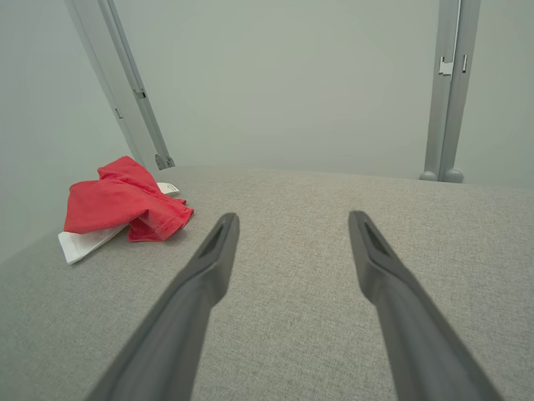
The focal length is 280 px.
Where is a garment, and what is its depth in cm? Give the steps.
Location: (115, 200)
Opposite edges: (70, 190), (189, 208)
Size in pixels = √((189 - 70)² + (208 - 190)²) = 120 px
Real size ≈ 17.2 cm
Distance from the camera = focal length · real size / size in pixels = 280 · 17.2 / 120 = 40.1 cm
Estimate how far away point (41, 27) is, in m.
0.704
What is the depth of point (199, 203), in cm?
44.1
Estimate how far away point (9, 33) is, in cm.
64.3
